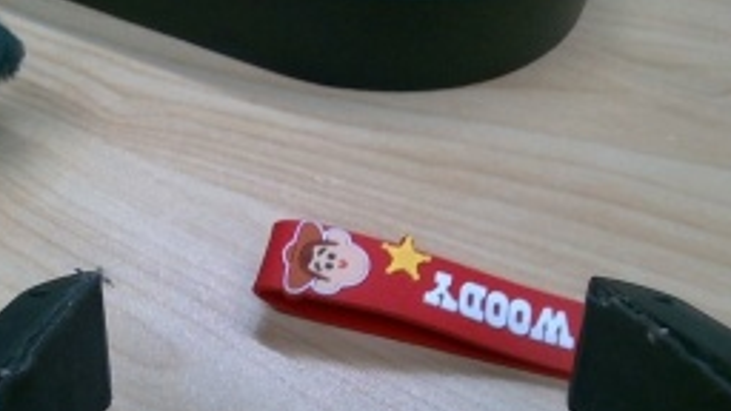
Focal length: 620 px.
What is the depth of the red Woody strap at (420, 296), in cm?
13.4
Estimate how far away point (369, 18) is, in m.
0.161
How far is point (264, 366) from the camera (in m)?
0.130
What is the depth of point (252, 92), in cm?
17.8
